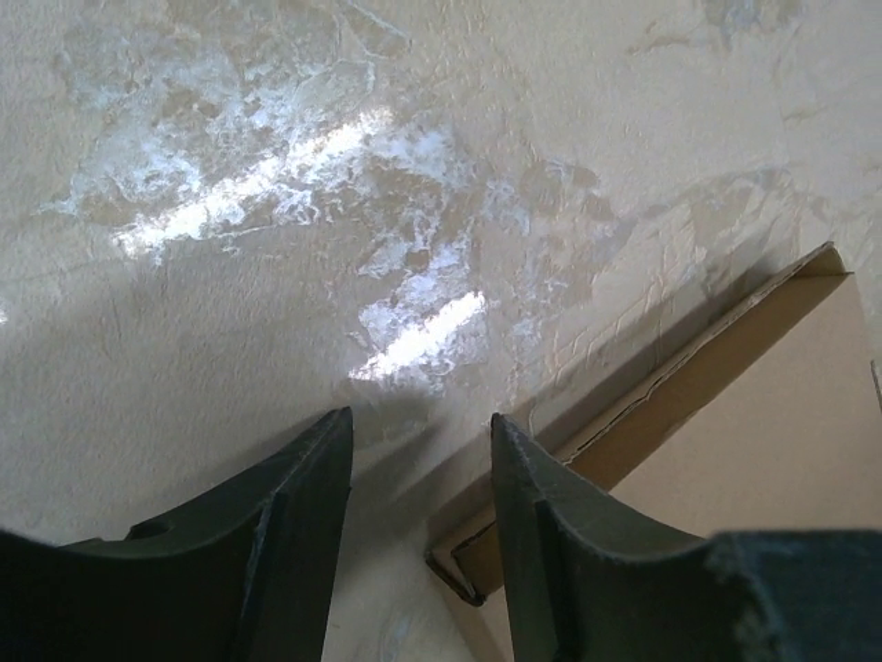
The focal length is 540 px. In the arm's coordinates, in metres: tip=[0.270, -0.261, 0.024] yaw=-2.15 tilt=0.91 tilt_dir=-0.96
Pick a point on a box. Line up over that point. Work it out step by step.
Box: pixel (754, 430)
Spot straight below the gripper: (402, 416)
Error right in the image ≈ 0.126 m
Error up in the image ≈ -0.011 m
Image right, in the arm's axes = (cos(yaw), sin(yaw)) = (cos(-2.15), sin(-2.15)) = (-0.547, -0.837)
Image up, in the arm's axes = (-sin(yaw), cos(yaw)) = (0.837, -0.547)
Move = error right × image right + error up × image up = 0.126 × (-0.547, -0.837) + (-0.011) × (0.837, -0.547) = (-0.078, -0.099) m
New position = tip + move = (0.270, -0.261) + (-0.078, -0.099) = (0.192, -0.360) m
Distance to move = √((-0.078)² + (-0.099)²) = 0.126 m
Lined up to begin with (within 0.02 m)? 0.126 ≥ 0.02, so no
